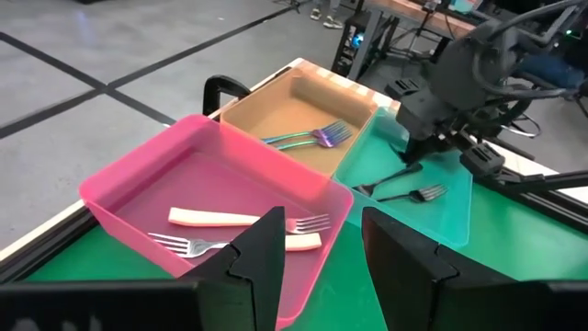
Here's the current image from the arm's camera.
The distance from the camera to the surface at (152, 31) is 2.50 m.
In camera coordinates, the surface at (131, 66) has a depth of 2.06 m.
The 3D distance between the surface at (166, 169) and the surface at (415, 90) comes to 0.35 m.
Of the surface at (74, 199) and the surface at (415, 90), the camera is farther from the surface at (74, 199).
The range from the camera to the surface at (102, 244) is 0.33 m.
Comparing the surface at (67, 133) with the surface at (166, 169), the nearer to the camera is the surface at (166, 169).
The direct distance between the surface at (102, 244) and the surface at (74, 199) works out to 1.20 m.
